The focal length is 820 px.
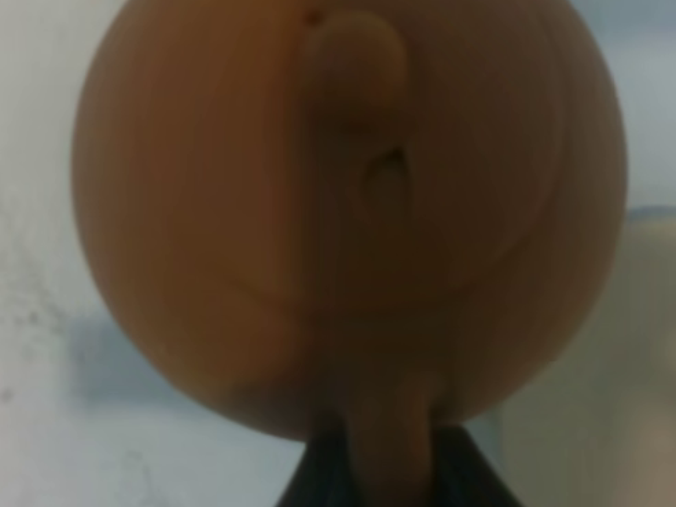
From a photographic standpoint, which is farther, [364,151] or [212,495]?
[212,495]

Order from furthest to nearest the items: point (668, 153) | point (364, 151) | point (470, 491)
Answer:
point (668, 153) → point (364, 151) → point (470, 491)

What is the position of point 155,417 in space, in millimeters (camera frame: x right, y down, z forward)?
(-45, 40, 206)

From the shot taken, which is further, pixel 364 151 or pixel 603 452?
pixel 603 452

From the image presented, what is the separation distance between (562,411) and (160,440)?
108 mm

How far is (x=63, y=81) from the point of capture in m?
0.19

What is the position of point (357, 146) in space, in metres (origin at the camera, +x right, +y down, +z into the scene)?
(0.003, -0.019, 0.143)

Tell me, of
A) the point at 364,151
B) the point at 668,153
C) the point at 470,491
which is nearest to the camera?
the point at 470,491

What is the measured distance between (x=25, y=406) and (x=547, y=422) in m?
0.14

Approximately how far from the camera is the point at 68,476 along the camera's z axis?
0.20 m

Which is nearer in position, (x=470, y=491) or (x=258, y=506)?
(x=470, y=491)

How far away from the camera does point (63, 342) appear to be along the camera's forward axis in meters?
0.20

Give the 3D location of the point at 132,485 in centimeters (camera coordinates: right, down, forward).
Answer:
(-5.1, 5.7, 20.5)

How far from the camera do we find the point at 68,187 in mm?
195

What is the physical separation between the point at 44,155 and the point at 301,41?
0.260ft

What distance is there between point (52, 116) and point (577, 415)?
0.16 meters

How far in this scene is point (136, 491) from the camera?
8.10 inches

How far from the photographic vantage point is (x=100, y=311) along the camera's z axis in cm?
20.0

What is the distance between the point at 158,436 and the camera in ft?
0.68

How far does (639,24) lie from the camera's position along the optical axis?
0.808 feet

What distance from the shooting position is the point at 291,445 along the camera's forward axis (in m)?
0.22

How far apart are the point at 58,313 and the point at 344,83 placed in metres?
0.10
